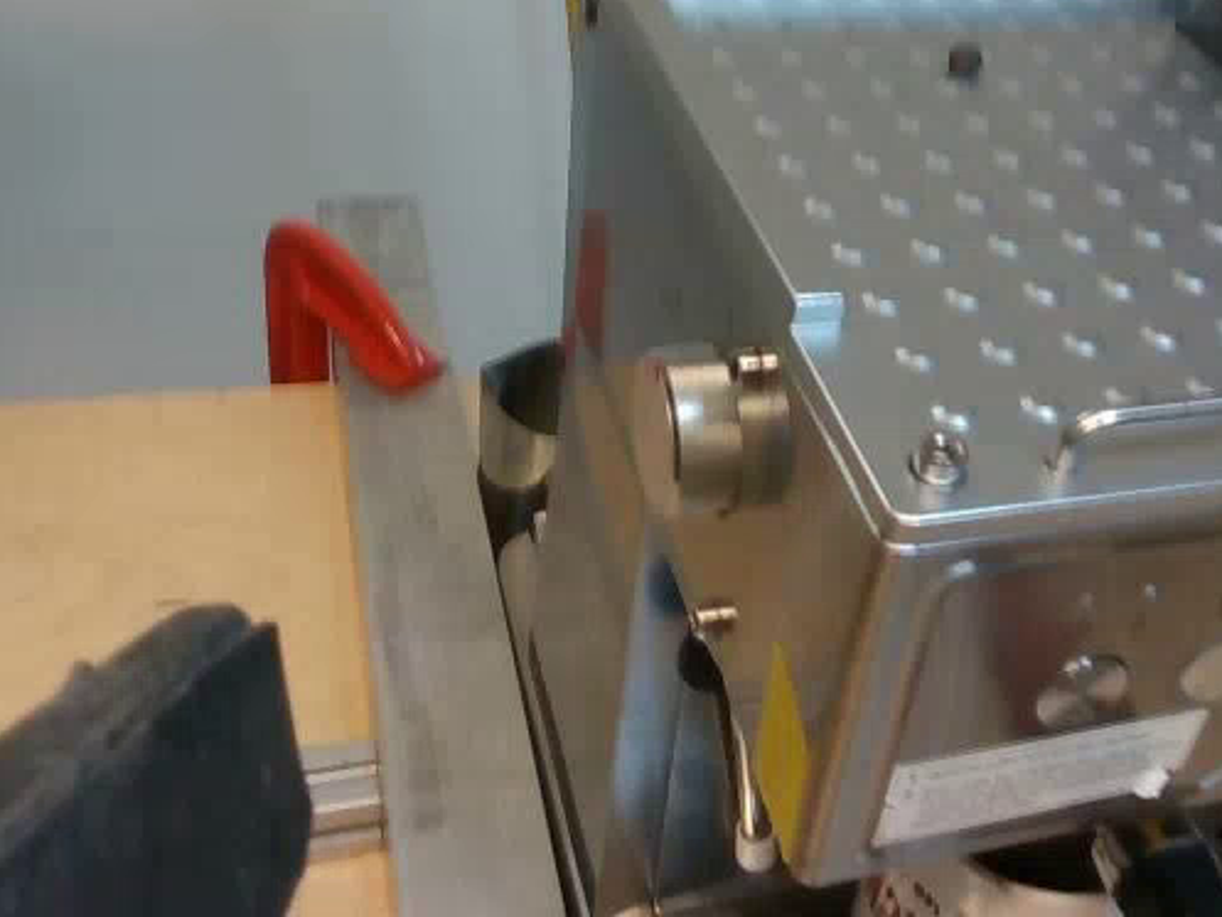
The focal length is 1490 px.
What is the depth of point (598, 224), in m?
0.418
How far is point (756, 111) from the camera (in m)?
0.341
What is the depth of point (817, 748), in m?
0.277
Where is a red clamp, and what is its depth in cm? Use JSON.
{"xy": [320, 288], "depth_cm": 68.0}
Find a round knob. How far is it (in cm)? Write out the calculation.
Pixel: (714, 443)
Endpoints: (711, 350), (711, 510)
Apparent size = 510 - 350 = 160 px
Actual size ≈ 3.4 cm
Distance from the camera = focal length · actual size / apparent size = 1490 · 3.4 / 160 = 31.7 cm
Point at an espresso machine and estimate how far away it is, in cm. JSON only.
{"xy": [1019, 389], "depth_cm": 27.3}
